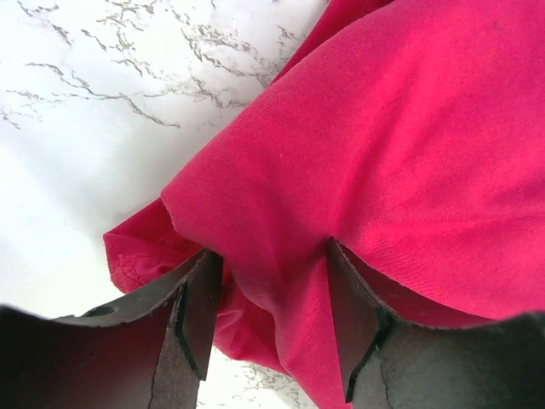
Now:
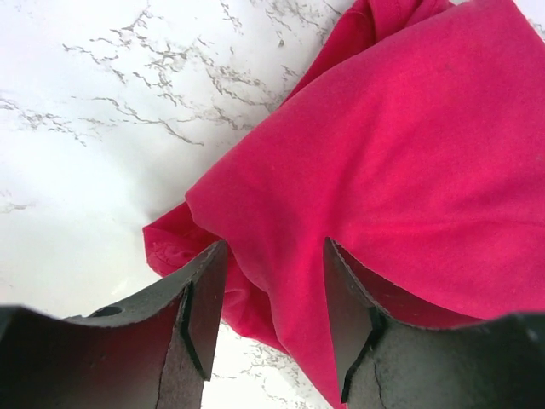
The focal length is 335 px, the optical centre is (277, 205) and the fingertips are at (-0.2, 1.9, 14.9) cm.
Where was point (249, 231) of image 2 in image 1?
[248, 237]
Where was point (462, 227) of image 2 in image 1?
[500, 223]
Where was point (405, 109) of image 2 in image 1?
[444, 79]
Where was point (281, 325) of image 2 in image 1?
[284, 345]
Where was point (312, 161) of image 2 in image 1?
[332, 146]
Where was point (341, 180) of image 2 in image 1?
[360, 169]
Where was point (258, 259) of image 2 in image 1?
[259, 274]
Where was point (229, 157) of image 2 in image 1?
[220, 141]
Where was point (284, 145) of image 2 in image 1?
[296, 125]
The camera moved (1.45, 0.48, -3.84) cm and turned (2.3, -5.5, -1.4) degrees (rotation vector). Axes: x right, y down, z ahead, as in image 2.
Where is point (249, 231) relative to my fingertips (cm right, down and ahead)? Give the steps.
Same point in image 1: (248, 237)
Lens distortion: small
Without the rotation = (248, 237) rotated by (-2.3, 5.5, 1.4) degrees = (279, 250)
Parallax in x = 279 - 249 = 30 px
Pixels from centre = 279 - 277 = 2 px
Depth = (focal length × move right - pixels from centre × move ahead) / parallax = (335 × 1.45 - 2 × (-3.84)) / 30 = (485.75 - (-7.68)) / 30 = 493.43 / 30 = 16.4 cm
Right of the camera = (x - centre x) × depth / focal length = (249 - 277) × 16.4 / 335 = -1.4 cm
Down from the camera = (y - centre y) × depth / focal length = (231 - 205) × 16.4 / 335 = 1.3 cm
Offset = (right, down, depth) - fingertips = (-1.4, 1.3, 16.4) - (-0.2, 1.9, 14.9) = (-1.2, -0.6, 1.5) cm
If I closed now, would that point be between the fingertips? maybe
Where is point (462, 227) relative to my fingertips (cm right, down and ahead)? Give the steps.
Same point in image 1: (500, 223)
Lens distortion: small
Without the rotation = (500, 223) rotated by (-2.3, 5.5, 1.4) degrees = (550, 245)
Parallax in x = 550 - 462 = 88 px
Pixels from centre = 550 - 277 = 273 px
Depth = (focal length × move right - pixels from centre × move ahead) / parallax = (335 × 1.45 - 273 × (-3.84)) / 88 = (485.75 - (-1048.32)) / 88 = 1534.07 / 88 = 17.4 cm
Right of the camera = (x - centre x) × depth / focal length = (462 - 277) × 17.4 / 335 = 9.6 cm
Down from the camera = (y - centre y) × depth / focal length = (227 - 205) × 17.4 / 335 = 1.1 cm
Offset = (right, down, depth) - fingertips = (9.6, 1.1, 17.4) - (-0.2, 1.9, 14.9) = (9.8, -0.8, 2.5) cm
If I closed now, would that point be between the fingertips? no
